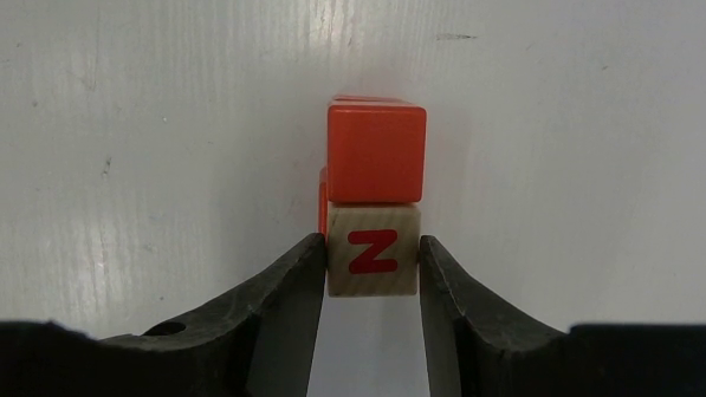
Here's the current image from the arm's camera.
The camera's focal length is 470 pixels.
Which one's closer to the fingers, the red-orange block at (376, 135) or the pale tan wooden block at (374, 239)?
The pale tan wooden block.
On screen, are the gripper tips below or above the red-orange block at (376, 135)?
Below.
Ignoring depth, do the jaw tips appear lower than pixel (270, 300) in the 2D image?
No.
